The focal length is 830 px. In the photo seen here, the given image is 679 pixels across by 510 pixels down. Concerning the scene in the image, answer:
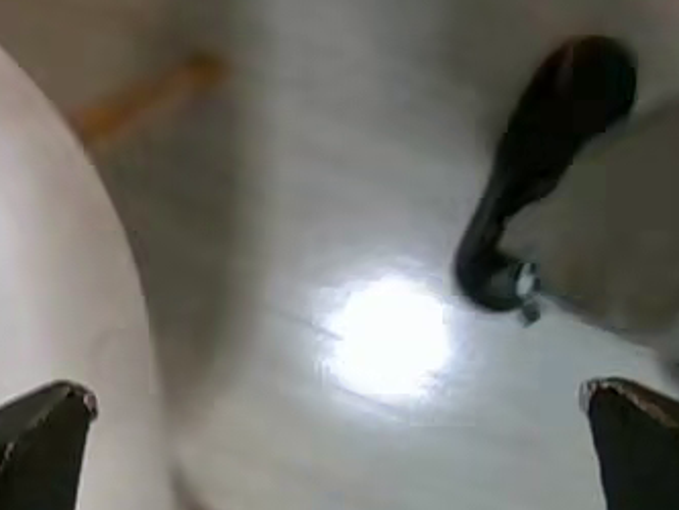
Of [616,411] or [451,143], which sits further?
[451,143]

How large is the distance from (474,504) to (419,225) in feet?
0.767

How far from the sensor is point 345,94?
0.637 m

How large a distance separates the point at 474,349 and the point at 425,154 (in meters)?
0.156

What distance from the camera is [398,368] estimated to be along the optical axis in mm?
667

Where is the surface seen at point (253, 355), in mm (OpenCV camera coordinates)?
(-71, 83, 675)

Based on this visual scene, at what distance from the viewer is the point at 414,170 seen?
639 millimetres

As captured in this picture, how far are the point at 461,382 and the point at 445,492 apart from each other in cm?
9.6

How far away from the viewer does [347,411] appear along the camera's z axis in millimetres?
677

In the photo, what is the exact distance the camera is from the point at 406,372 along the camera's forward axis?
666 mm

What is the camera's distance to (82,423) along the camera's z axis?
10.9cm

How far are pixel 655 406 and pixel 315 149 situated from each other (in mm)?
557

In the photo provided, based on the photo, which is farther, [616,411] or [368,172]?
[368,172]

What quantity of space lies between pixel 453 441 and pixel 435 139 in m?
0.239

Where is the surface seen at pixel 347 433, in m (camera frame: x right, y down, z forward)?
(0.006, 0.148, 0.679)

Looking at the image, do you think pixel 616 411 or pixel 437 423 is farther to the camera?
pixel 437 423

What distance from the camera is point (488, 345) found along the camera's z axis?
2.132ft

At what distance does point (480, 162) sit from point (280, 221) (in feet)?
0.519

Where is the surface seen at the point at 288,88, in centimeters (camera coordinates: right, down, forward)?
(-4.0, -12.5, 64.0)

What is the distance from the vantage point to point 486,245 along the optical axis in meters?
0.618

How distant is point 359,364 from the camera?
26.38 inches
